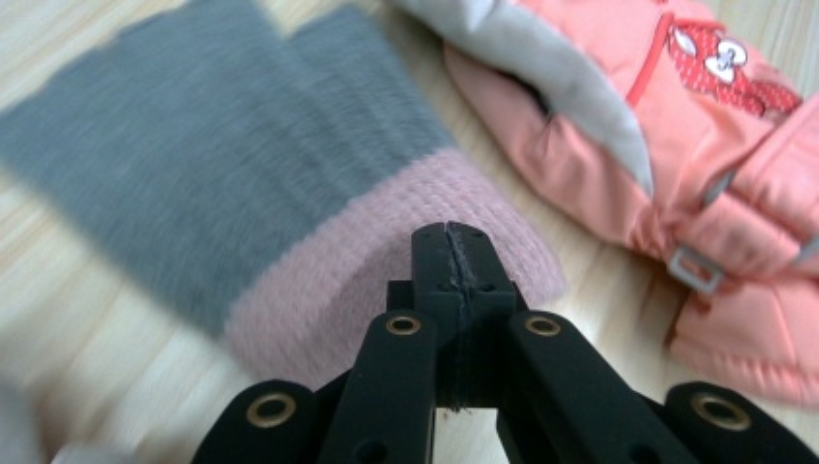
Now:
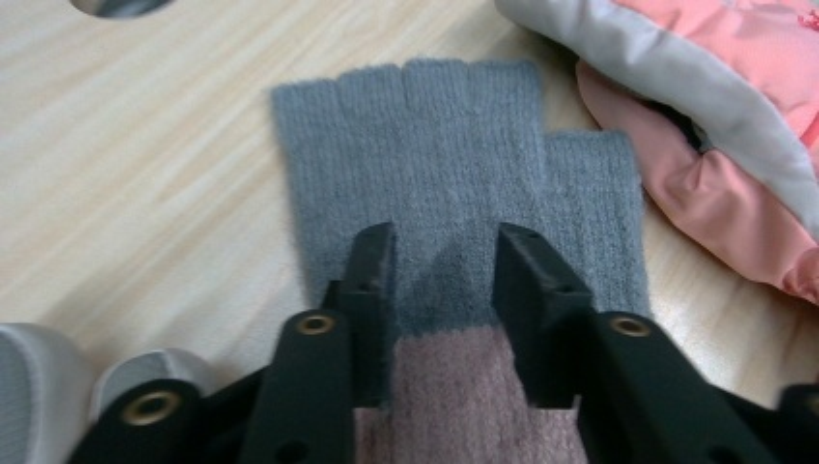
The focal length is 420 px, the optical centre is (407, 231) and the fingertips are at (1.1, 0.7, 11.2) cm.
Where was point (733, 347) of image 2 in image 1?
[596, 306]
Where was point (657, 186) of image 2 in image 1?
[517, 154]
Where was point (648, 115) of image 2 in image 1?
[502, 84]
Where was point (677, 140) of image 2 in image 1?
[528, 107]
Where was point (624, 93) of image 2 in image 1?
[480, 64]
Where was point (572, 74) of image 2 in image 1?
[441, 53]
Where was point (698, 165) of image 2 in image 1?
[547, 131]
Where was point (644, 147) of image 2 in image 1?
[500, 116]
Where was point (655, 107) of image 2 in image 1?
[507, 76]
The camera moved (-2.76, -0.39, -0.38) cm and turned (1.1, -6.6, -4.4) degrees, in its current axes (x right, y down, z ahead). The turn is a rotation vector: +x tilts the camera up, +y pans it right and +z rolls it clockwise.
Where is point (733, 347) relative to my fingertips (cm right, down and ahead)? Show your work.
Same point in image 1: (596, 306)
Lens distortion: small
With the camera's turn undone = (596, 306) rotated by (-1.1, 6.6, 4.4) degrees = (651, 336)
Shift in x = 651 - 733 = -82 px
Pixels from centre = 651 - 407 = 244 px
Depth = (focal length × move right - pixels from centre × move ahead) / shift = (420 × (-2.76) - 244 × (-0.38)) / (-82) = (-1159.2 - (-92.72)) / (-82) = -1066.48 / (-82) = 13.0 cm
Right of the camera = (x - centre x) × depth / focal length = (733 - 407) × 13.0 / 420 = 10.1 cm
Down from the camera = (y - centre y) × depth / focal length = (347 - 231) × 13.0 / 420 = 3.6 cm
From the fingertips = (right, down, depth) - fingertips = (10.1, 3.6, 13.0) - (1.1, 0.7, 11.2) = (9.0, 2.9, 1.8) cm
Between the fingers? no
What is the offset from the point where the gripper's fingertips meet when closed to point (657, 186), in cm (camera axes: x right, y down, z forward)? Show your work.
Same point in image 1: (517, 154)
Lens distortion: small
With the camera's turn undone = (517, 154) rotated by (-1.1, 6.6, 4.4) degrees = (576, 170)
Shift in x = 576 - 657 = -81 px
Pixels from centre = 576 - 407 = 169 px
Depth = (focal length × move right - pixels from centre × move ahead) / shift = (420 × (-2.76) - 169 × (-0.38)) / (-81) = (-1159.2 - (-64.22)) / (-81) = -1094.98 / (-81) = 13.5 cm
Right of the camera = (x - centre x) × depth / focal length = (657 - 407) × 13.5 / 420 = 8.0 cm
Down from the camera = (y - centre y) × depth / focal length = (186 - 231) × 13.5 / 420 = -1.4 cm
From the fingertips = (right, down, depth) - fingertips = (8.0, -1.4, 13.5) - (1.1, 0.7, 11.2) = (6.9, -2.1, 2.3) cm
Between the fingers? no
